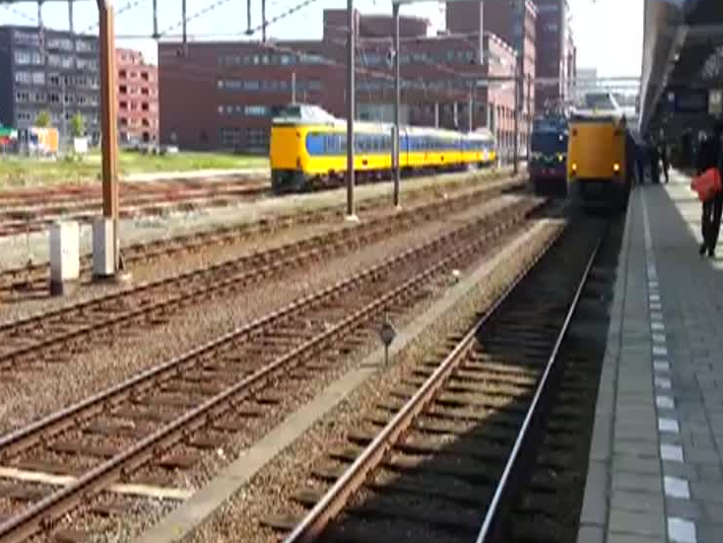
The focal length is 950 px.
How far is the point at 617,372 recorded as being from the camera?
324 inches

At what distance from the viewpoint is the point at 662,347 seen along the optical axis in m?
9.15

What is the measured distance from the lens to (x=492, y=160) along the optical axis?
7625cm

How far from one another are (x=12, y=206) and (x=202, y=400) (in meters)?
19.8

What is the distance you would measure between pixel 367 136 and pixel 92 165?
2065cm

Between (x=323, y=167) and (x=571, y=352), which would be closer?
(x=571, y=352)

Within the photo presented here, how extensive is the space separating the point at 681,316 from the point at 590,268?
16.7 ft

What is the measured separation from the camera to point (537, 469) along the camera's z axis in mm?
6301

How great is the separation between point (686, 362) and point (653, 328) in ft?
5.43

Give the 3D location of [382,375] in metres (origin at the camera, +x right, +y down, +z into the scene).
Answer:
(0.19, 0.95, 8.74)

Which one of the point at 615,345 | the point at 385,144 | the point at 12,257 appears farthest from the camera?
the point at 385,144

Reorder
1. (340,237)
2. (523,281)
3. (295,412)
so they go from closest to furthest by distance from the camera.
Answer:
(295,412) < (523,281) < (340,237)

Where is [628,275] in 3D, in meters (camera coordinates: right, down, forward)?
(4.01, 0.06, 14.32)

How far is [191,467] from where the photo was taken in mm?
6292

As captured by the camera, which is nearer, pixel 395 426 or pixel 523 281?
pixel 395 426

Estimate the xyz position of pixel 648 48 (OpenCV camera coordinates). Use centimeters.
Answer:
(880, -682, 2913)

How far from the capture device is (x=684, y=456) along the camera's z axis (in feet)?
19.4

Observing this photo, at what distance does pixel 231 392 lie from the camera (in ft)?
25.4

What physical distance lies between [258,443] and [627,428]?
2.56 m

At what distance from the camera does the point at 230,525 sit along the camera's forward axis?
5.35 metres

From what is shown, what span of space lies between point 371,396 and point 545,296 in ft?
19.4

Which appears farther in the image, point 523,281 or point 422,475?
point 523,281

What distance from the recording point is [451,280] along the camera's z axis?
588 inches
